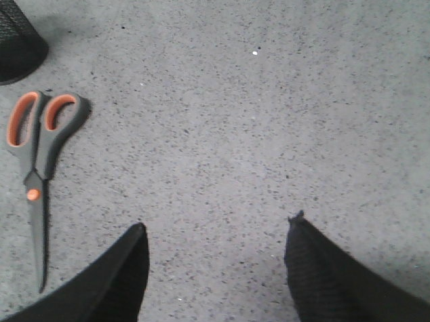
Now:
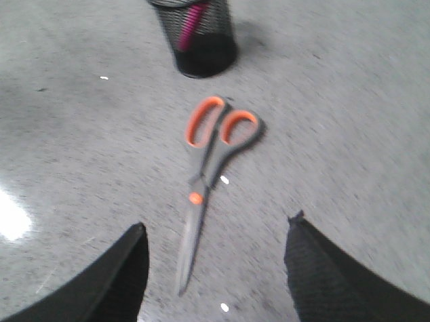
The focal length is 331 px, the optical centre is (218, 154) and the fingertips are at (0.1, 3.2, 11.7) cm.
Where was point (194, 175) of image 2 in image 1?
[27, 174]
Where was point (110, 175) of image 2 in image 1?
out of view
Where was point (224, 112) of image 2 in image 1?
[43, 103]
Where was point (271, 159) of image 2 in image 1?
[103, 129]
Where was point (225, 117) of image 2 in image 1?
[45, 107]
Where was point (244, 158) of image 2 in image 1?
[76, 138]
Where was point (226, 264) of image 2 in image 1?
[81, 239]
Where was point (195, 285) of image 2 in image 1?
[55, 274]
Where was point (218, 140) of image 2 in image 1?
[43, 131]
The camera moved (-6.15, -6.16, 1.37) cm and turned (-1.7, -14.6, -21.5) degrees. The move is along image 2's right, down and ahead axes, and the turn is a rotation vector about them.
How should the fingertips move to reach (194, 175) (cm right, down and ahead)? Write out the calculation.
Same point in image 1: (27, 174)
Lens distortion: small
With the camera's turn undone = (27, 174) rotated by (1.7, 14.6, 21.5) degrees = (132, 113)
Parallax in x = 132 - 194 = -62 px
Pixels from centre = 132 - 218 = -86 px
Depth = (focal length * move right - pixels from centre * move ahead) / parallax = (331 * (-6.15) - (-86) * 1.37) / (-62) = (-2035.65 - (-117.82)) / (-62) = -1917.83 / (-62) = 30.9 cm
Right of the camera = (x - centre x) * depth / focal length = (194 - 218) * 30.9 / 331 = -2.2 cm
Down from the camera = (y - centre y) * depth / focal length = (175 - 154) * 30.9 / 331 = 2.0 cm
Offset = (right, down, depth) - fingertips = (-2.2, 2.0, 30.9) - (0.1, 3.2, 11.7) = (-2.3, -1.2, 19.2) cm
Between the fingers? no
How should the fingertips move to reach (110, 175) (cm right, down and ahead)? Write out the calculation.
Same point in image 1: out of view, so can't triangulate
Depth: about 34.3 cm
Right of the camera = (x - centre x) * depth / focal length = (110 - 218) * 34.3 / 331 = -11.2 cm
Down from the camera = (y - centre y) * depth / focal length = (175 - 154) * 34.3 / 331 = 2.2 cm
Offset = (right, down, depth) - fingertips = (-11.2, 2.2, 34.3) - (0.1, 3.2, 11.7) = (-11.3, -1.0, 22.6) cm
Between the fingers? no
